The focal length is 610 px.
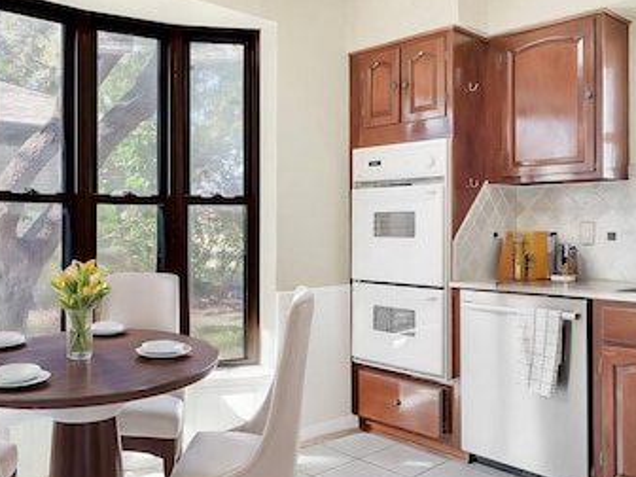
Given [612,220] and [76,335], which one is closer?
[76,335]

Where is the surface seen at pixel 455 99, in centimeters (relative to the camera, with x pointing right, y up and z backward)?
(74, 75, -333)

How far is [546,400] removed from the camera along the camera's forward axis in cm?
294

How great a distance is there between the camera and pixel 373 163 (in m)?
3.67

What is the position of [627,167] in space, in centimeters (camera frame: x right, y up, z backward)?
(164, 38, -331)

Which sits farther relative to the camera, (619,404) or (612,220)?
(612,220)

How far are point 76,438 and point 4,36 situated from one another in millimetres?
2089

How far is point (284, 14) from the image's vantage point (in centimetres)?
349

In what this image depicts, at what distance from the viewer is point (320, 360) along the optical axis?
12.0 ft

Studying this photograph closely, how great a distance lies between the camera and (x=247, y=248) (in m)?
3.61

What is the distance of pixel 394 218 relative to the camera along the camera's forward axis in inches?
140

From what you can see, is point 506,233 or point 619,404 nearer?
point 619,404

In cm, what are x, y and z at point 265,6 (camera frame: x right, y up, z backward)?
(-29, 129, -339)

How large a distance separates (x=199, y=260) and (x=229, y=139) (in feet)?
2.42

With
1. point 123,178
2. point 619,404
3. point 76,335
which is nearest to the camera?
point 76,335

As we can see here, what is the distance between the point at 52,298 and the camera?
3057mm

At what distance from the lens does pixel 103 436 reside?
5.99 feet

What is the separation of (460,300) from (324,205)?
0.99 meters

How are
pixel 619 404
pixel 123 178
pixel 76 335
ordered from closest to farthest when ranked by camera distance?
pixel 76 335, pixel 619 404, pixel 123 178

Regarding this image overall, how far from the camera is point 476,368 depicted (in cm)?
321

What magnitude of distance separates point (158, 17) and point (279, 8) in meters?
0.68

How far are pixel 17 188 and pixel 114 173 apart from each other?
0.50m

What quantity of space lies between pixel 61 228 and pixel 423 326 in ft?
6.57
